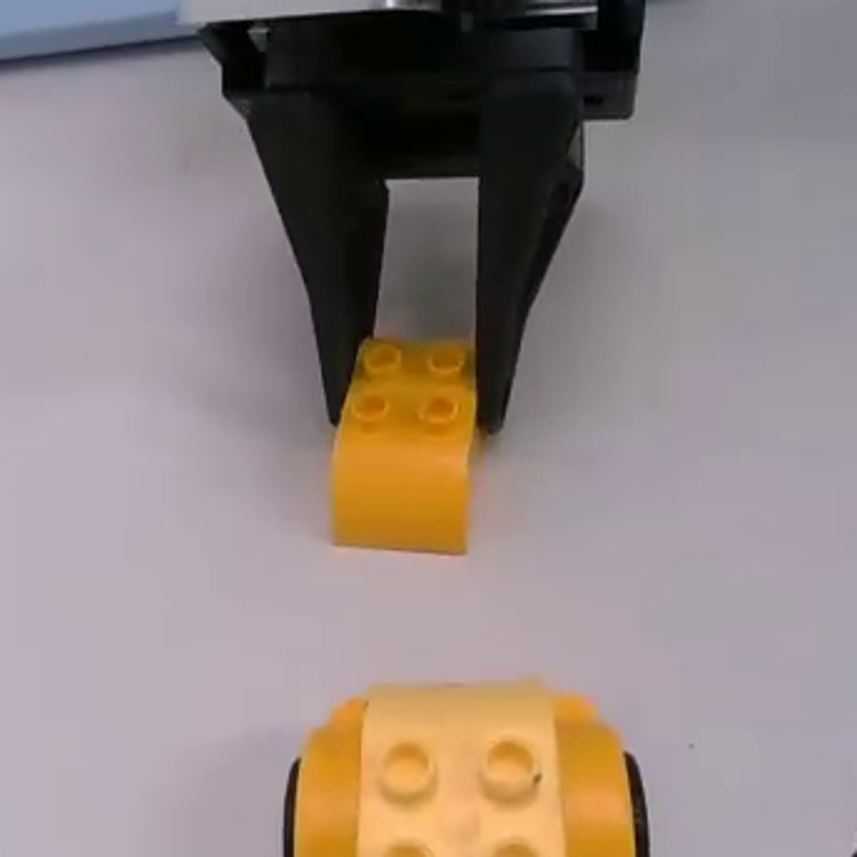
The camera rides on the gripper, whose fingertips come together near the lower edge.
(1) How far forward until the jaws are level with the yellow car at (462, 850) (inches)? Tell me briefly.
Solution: 1.5 in from the fingertips.
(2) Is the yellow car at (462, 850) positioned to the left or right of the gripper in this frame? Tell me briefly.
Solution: Right!
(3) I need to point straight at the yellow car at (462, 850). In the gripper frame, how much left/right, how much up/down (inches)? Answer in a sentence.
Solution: It's 0.4 in to the right and 1.5 in down.
